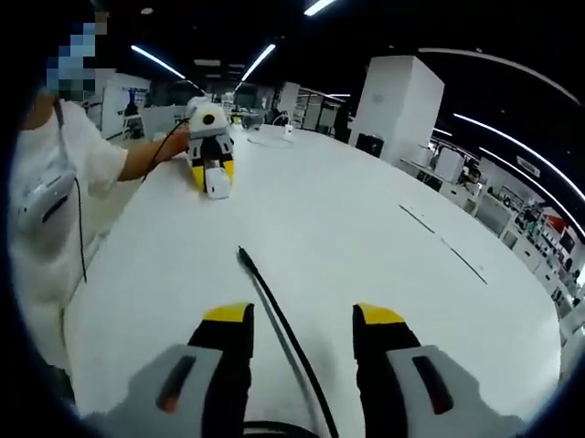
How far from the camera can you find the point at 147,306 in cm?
10.7

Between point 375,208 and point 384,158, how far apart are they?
8.947 ft

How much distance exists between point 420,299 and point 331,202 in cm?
23.4

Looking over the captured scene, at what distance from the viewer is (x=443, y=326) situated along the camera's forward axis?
148 millimetres

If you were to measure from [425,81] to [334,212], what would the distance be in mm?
3487

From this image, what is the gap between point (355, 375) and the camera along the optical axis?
0.104 m

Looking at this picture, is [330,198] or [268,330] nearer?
[268,330]

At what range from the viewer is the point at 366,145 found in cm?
267.3

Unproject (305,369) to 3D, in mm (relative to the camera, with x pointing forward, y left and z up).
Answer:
(104, -2, -100)

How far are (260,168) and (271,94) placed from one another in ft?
20.285

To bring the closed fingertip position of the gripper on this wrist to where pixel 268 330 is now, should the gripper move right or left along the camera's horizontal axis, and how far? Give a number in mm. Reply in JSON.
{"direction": "left", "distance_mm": 37}

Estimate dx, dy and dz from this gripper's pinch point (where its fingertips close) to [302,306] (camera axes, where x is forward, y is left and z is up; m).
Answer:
(0.026, 0.012, -0.016)

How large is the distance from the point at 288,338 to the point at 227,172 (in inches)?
10.84

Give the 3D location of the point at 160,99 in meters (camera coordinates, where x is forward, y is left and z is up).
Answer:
(3.877, 4.514, 3.922)

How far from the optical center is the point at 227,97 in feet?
2.363

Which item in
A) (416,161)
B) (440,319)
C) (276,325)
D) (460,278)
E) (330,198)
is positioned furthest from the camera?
(416,161)

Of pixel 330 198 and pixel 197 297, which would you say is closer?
pixel 197 297

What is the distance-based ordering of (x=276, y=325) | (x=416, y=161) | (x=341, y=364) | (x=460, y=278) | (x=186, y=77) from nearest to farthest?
(x=341, y=364)
(x=276, y=325)
(x=460, y=278)
(x=416, y=161)
(x=186, y=77)

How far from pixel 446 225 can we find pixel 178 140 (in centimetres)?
72.6

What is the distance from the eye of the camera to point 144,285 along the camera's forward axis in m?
0.121

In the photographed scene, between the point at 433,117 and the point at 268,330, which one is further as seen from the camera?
the point at 433,117

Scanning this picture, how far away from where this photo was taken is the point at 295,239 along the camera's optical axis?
0.772ft

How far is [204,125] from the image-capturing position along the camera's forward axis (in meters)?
0.293

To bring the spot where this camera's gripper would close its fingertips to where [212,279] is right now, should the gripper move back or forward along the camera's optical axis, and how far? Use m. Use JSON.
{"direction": "forward", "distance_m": 0.026}

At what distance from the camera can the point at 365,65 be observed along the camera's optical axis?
3.029 meters

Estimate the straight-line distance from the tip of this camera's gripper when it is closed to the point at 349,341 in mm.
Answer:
48

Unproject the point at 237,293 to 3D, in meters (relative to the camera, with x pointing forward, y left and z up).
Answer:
(0.149, 0.056, -0.060)
